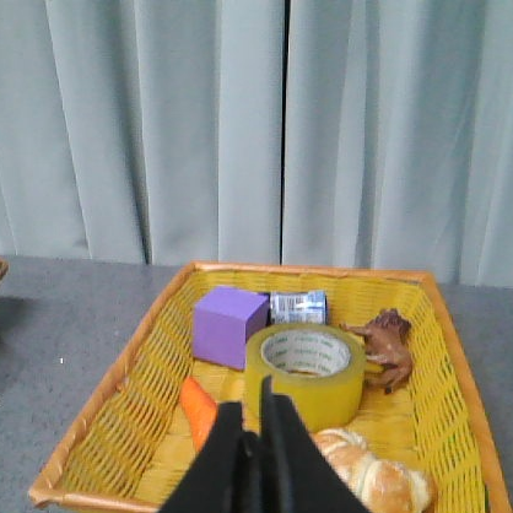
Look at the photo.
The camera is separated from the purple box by twenty-three inches.
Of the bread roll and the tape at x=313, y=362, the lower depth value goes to the bread roll.
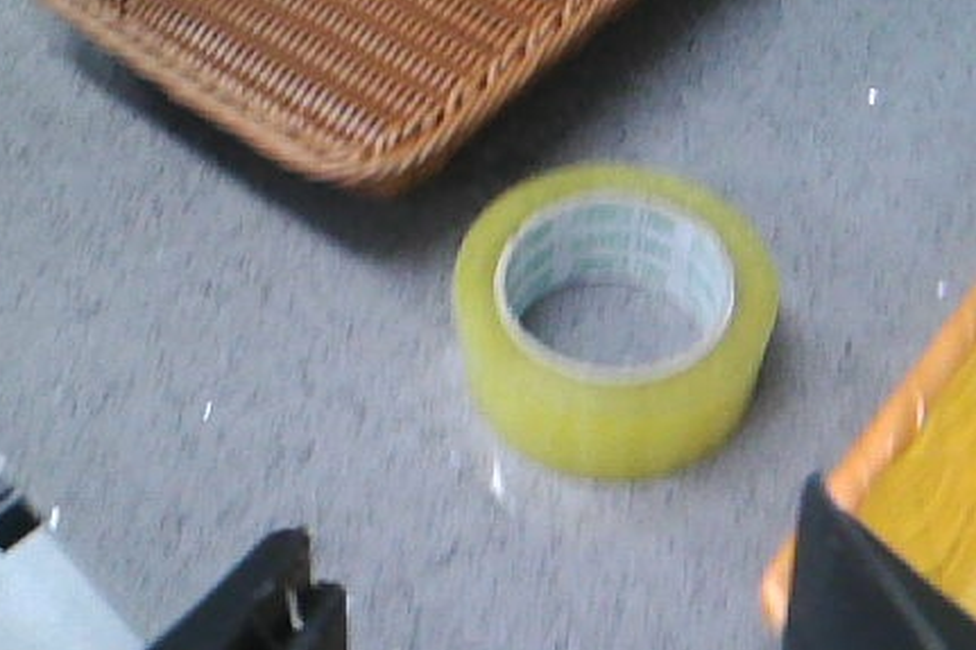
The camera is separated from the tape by sixteen inches.
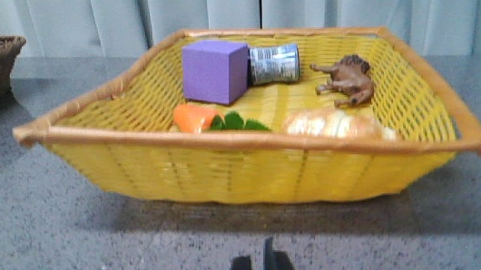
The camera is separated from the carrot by fifteen inches.
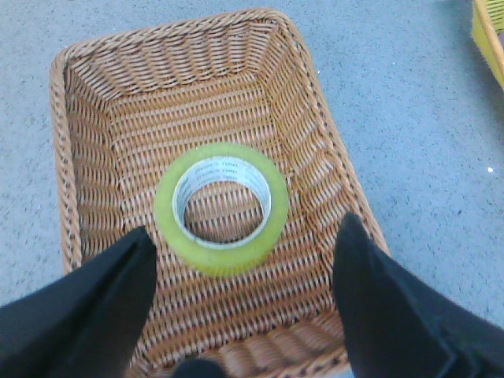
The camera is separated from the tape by thirteen inches.
